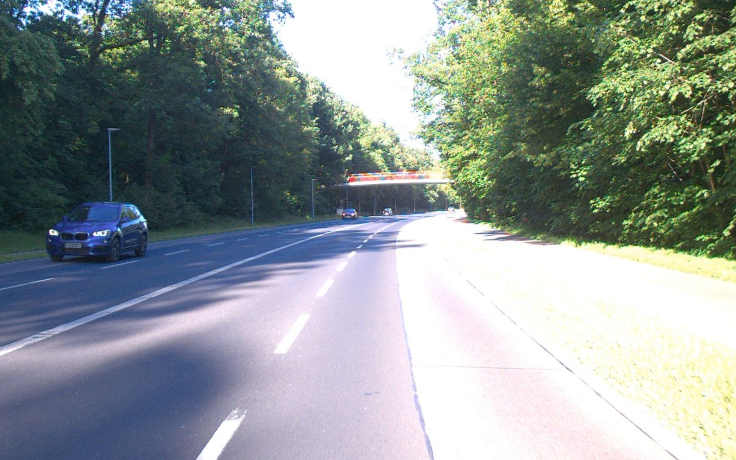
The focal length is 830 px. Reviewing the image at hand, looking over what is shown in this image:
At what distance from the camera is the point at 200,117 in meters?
47.5

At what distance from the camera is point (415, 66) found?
191 ft

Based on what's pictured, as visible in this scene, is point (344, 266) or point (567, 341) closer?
point (567, 341)

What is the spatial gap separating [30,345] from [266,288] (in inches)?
271

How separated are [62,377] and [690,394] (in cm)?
549

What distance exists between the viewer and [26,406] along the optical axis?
6.54m

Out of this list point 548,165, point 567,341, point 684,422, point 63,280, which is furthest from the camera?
point 548,165

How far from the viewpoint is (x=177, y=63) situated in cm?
4693

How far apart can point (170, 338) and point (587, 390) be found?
4.91m

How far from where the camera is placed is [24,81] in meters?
29.4

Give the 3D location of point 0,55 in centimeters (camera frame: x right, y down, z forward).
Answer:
(-1258, -568, 2861)

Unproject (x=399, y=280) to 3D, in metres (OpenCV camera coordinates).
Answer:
(0.67, 1.02, 17.77)

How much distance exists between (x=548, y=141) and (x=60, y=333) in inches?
940

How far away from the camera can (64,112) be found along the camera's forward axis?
1781 inches

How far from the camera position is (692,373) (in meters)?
7.57

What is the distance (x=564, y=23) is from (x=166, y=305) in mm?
17745

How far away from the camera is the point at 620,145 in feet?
74.8

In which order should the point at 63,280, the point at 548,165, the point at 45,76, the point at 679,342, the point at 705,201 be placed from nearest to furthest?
1. the point at 679,342
2. the point at 63,280
3. the point at 705,201
4. the point at 45,76
5. the point at 548,165

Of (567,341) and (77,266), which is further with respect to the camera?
(77,266)

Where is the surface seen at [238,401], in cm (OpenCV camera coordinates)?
(-103, 130, 669)

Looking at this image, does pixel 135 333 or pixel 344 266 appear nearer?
pixel 135 333

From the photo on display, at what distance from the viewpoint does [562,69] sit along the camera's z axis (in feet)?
97.3

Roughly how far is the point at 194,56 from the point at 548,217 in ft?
91.9
